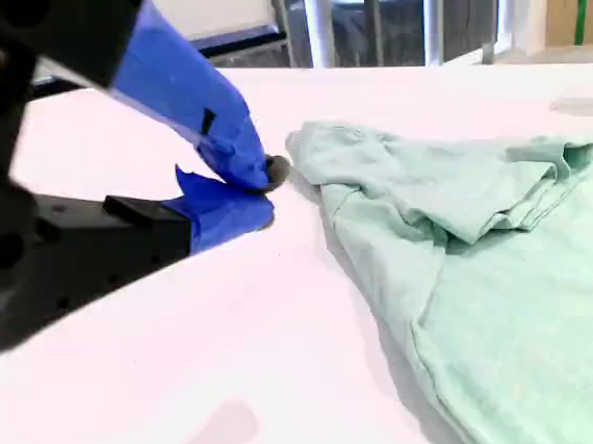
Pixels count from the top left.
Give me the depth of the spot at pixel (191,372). Approximately 0.17 m.
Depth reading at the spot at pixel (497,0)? Approximately 2.47 m.
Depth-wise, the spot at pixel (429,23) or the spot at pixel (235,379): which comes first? The spot at pixel (235,379).
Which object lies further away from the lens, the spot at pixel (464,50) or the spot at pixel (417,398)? The spot at pixel (464,50).
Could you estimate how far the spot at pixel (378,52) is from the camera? Approximately 2.20 m.
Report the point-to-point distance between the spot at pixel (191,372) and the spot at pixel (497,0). Approximately 2.96 m.
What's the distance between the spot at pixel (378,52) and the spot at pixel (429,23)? Approximately 0.35 m.
